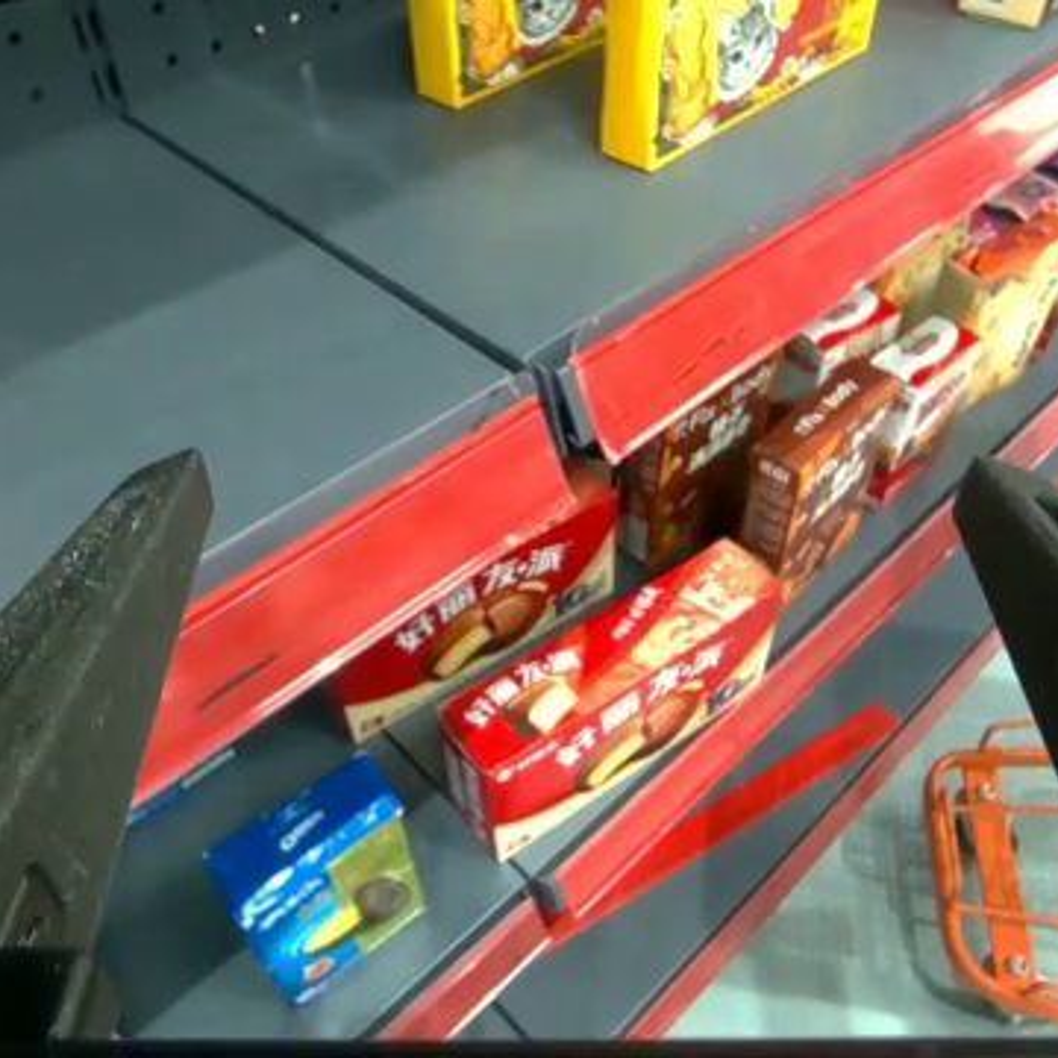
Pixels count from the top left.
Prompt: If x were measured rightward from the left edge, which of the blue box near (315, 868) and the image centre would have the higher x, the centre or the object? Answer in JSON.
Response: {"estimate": "the centre"}

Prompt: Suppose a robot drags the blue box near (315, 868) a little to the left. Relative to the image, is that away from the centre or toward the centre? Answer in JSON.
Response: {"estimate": "away from the centre"}

